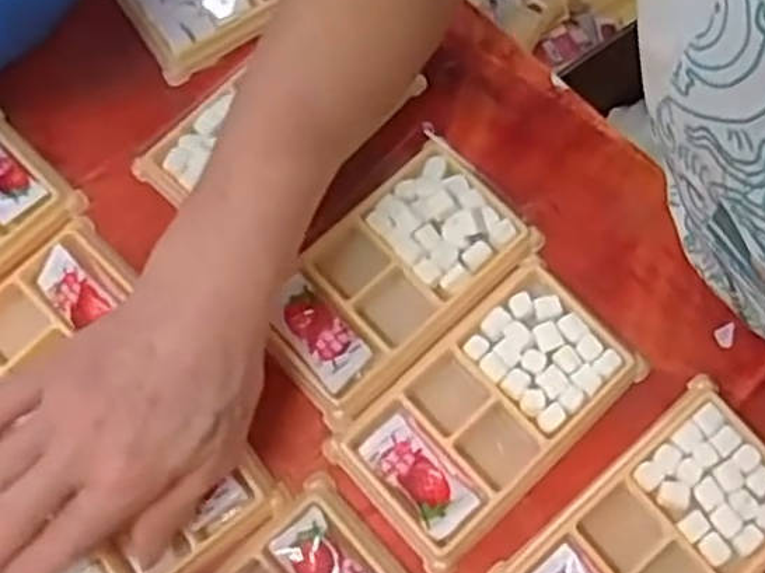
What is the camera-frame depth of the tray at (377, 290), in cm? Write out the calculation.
Opposite edges: (289, 374), (492, 189)
Actual size parallel to the image plane ≈ 13.5 cm
Size in pixels = √((492 − 289)² + (374 − 189)²) = 275 px
Focal length ≈ 880 px
Distance = focal length × actual size ÷ size in pixels = 880 × 13.5 ÷ 275 = 43.2 cm
